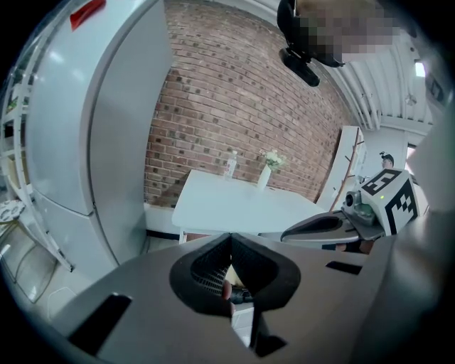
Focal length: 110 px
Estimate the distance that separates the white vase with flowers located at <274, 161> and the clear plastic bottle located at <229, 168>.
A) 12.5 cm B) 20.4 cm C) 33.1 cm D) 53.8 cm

C) 33.1 cm

